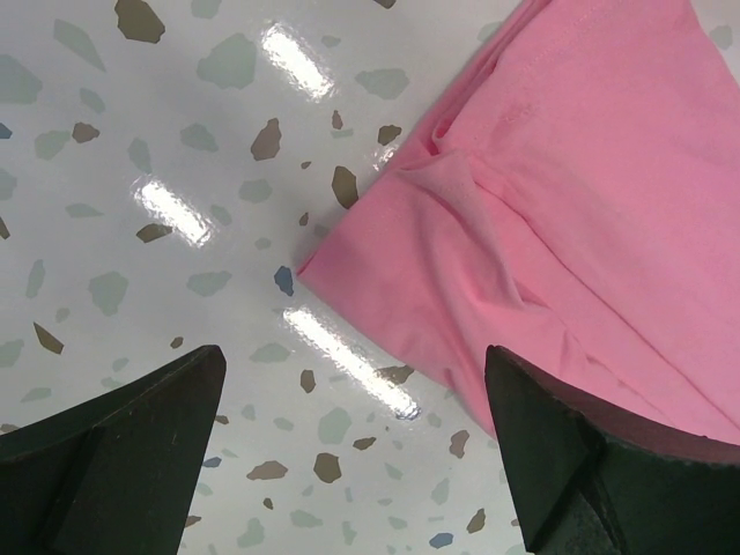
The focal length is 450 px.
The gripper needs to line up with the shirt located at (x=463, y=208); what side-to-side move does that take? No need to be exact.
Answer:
Right by 5 centimeters.
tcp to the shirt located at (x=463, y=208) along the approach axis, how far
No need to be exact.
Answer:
10 centimeters.
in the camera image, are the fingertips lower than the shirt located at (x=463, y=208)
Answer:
Yes.
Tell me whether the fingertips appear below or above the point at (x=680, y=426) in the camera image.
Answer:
Above.
